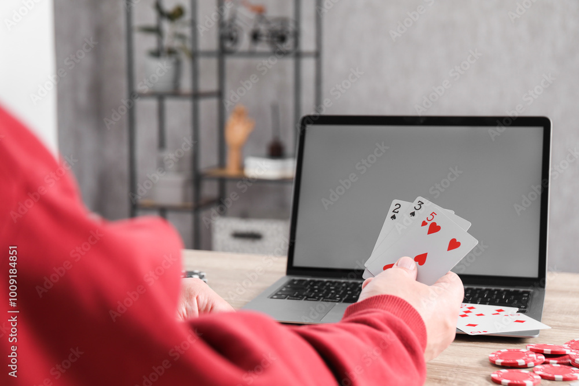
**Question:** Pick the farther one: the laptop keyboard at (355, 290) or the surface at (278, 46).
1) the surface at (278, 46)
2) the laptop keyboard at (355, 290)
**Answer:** 1)

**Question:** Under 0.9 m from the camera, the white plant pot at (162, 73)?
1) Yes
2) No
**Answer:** 2)

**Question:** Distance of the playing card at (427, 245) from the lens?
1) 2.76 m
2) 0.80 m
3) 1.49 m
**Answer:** 2)

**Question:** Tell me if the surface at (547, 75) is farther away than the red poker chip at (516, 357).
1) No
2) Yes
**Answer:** 2)

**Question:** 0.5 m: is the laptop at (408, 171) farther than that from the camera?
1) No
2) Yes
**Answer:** 2)

